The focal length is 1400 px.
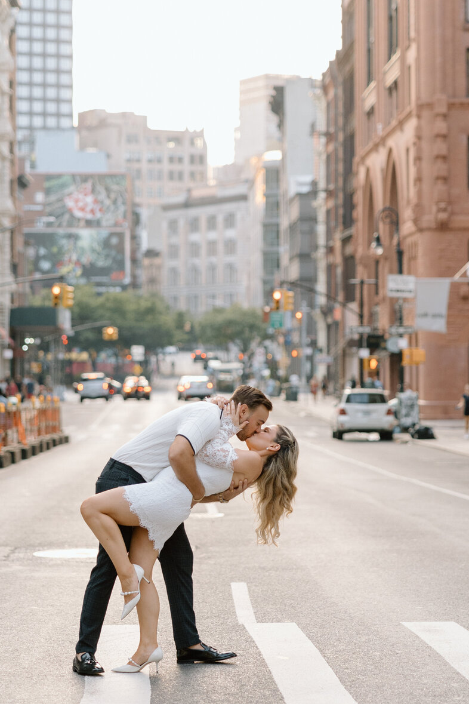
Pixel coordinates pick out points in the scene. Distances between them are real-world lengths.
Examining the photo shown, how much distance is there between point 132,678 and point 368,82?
71507 mm

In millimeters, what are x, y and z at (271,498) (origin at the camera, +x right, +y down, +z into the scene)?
(212, 848, 8131)

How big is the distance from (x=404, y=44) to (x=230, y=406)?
57.5 meters

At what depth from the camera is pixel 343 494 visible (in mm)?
22178

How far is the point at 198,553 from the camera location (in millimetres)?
14465

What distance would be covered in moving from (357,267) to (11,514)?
6183 centimetres

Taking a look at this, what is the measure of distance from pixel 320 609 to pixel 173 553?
8.24 feet

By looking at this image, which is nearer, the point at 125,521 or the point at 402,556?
the point at 125,521

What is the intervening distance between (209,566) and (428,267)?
45.7m

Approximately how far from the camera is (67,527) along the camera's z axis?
1692cm

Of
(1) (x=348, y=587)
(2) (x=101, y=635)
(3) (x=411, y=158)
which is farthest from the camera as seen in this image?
(3) (x=411, y=158)

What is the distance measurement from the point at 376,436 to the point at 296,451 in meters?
40.9

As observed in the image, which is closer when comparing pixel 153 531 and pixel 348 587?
pixel 153 531

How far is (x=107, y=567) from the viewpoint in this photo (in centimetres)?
820

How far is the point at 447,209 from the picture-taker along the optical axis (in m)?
57.5

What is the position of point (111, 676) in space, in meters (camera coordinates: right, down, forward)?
(-0.72, 1.89, 8.24)

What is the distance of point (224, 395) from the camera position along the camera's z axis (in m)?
8.13

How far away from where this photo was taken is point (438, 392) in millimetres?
56942

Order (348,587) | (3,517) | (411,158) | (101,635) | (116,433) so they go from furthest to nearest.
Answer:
(411,158)
(116,433)
(3,517)
(348,587)
(101,635)

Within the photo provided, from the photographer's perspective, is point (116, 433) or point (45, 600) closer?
point (45, 600)

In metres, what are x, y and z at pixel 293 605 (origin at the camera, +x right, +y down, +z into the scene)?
(0.46, 1.95, 10.88)

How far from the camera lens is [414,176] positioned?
194 ft

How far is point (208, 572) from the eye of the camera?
12.9m
